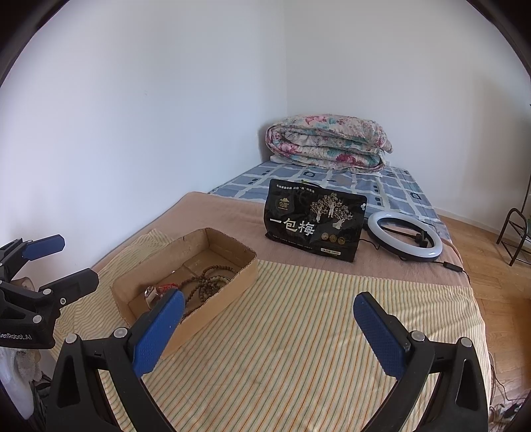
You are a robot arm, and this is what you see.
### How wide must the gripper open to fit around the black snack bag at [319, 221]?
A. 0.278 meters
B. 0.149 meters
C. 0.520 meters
B

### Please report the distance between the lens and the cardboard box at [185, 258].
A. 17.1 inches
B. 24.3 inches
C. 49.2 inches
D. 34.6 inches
A

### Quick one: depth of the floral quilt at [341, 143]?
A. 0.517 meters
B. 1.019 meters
B

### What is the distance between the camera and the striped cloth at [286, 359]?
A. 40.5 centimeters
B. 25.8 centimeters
B

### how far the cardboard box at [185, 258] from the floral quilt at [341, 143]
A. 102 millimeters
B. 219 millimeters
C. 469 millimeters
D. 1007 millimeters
D

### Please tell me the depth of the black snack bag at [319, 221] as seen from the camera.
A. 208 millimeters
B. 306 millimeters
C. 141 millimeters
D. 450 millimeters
D

